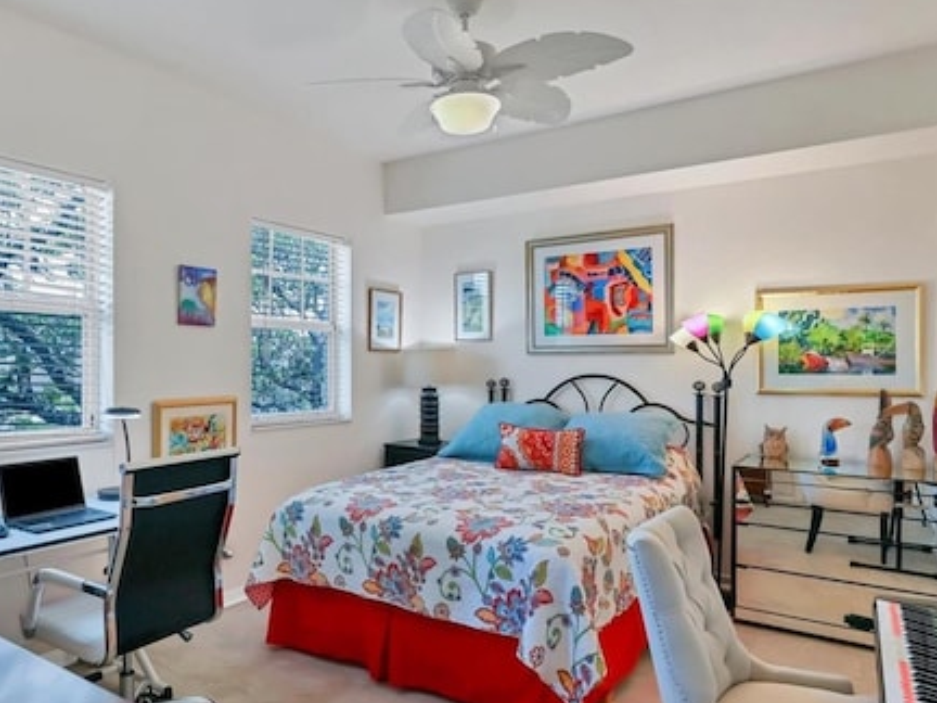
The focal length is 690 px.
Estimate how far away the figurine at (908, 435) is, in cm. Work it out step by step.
Edge pixels: (905, 402), (918, 478)
True span ≈ 38.1 cm
Apparent span = sqrt((918 - 905)^2 + (478 - 402)^2) = 77 px
Depth = focal length * true span / apparent span = 690 * 38.1 / 77 = 341.4 cm
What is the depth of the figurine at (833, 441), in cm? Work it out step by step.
Edge pixels: (839, 417), (824, 466)
True span ≈ 27.9 cm
Apparent span = sqrt((839 - 824)^2 + (466 - 417)^2) = 51 px
Depth = focal length * true span / apparent span = 690 * 27.9 / 51 = 377.5 cm
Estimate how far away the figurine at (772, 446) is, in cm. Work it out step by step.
Edge pixels: (774, 426), (774, 467)
True span ≈ 23.0 cm
Apparent span = 467 - 426 = 41 px
Depth = focal length * true span / apparent span = 690 * 23.0 / 41 = 387.1 cm
